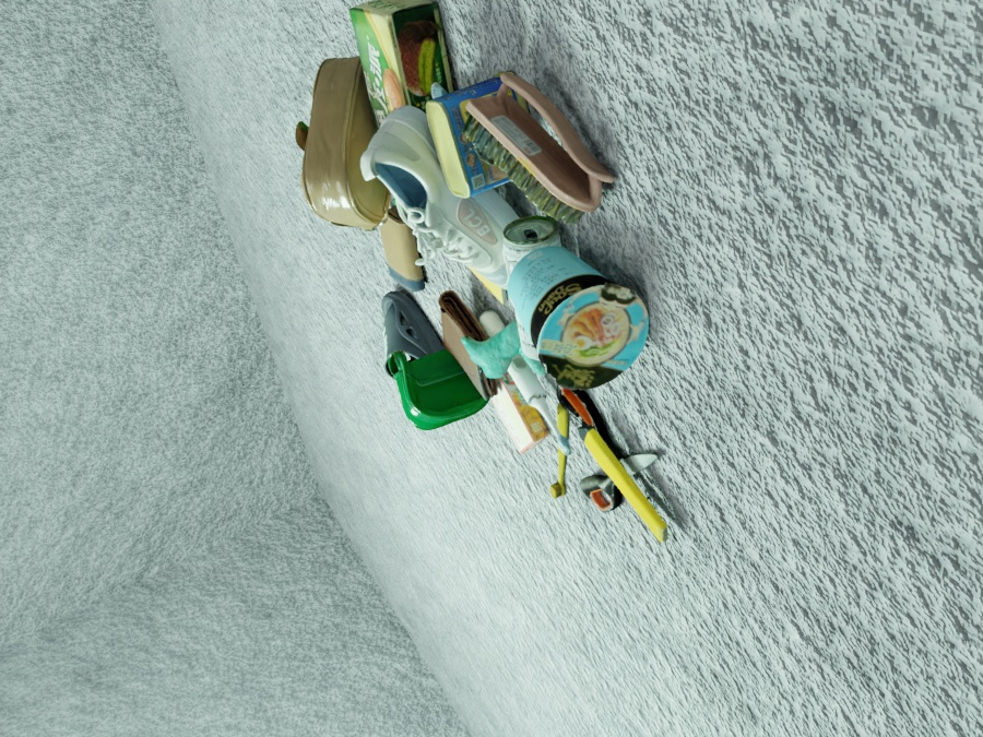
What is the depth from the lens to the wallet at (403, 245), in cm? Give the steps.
Opposite edges: (389, 209), (413, 291)
Real size parallel to the image plane ≈ 12.6 cm
Size in pixels = √((413 − 389)² + (291 − 209)²) = 85 px
Focal length ≈ 1000 px
Distance from the camera = focal length × real size / size in pixels = 1000 × 12.6 / 85 = 148.2 cm
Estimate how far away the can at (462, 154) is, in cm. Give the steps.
Opposite edges: (460, 88), (492, 189)
Real size parallel to the image plane ≈ 10.2 cm
Size in pixels = √((492 − 460)² + (189 − 88)²) = 106 px
Distance from the camera = focal length × real size / size in pixels = 1000 × 10.2 / 106 = 96.2 cm
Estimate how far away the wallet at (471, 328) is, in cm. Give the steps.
Opposite edges: (438, 300), (496, 381)
Real size parallel to the image plane ≈ 12.9 cm
Size in pixels = √((496 − 438)² + (381 − 300)²) = 100 px
Distance from the camera = focal length × real size / size in pixels = 1000 × 12.9 / 100 = 129.0 cm
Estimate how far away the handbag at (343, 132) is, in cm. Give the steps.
Opposite edges: (331, 58), (362, 229)
Real size parallel to the image plane ≈ 21.0 cm
Size in pixels = √((362 − 331)² + (229 − 58)²) = 174 px
Distance from the camera = focal length × real size / size in pixels = 1000 × 21.0 / 174 = 120.7 cm
